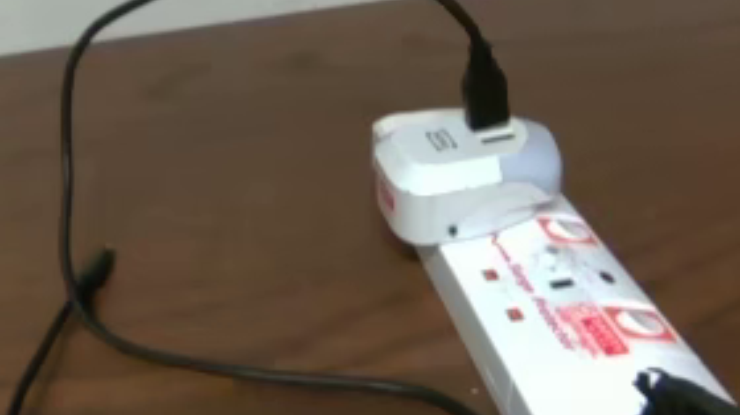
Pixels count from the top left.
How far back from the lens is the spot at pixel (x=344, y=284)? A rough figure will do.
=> 0.36 metres
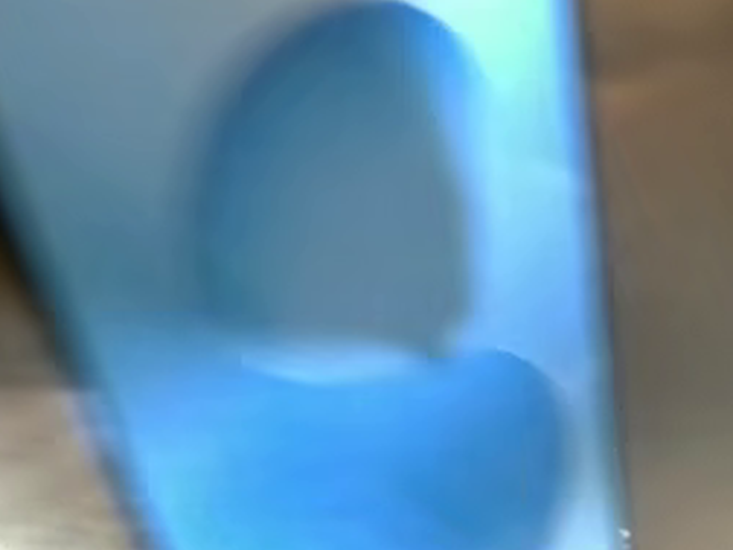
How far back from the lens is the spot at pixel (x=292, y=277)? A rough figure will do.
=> 0.11 metres
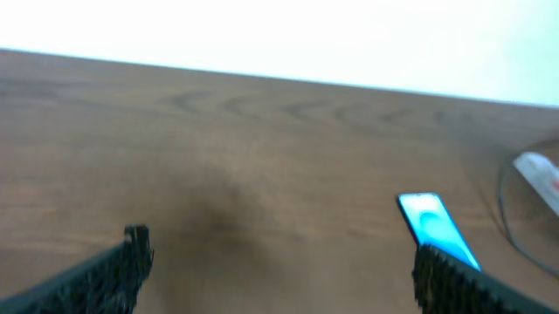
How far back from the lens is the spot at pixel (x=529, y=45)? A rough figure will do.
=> 0.61 metres
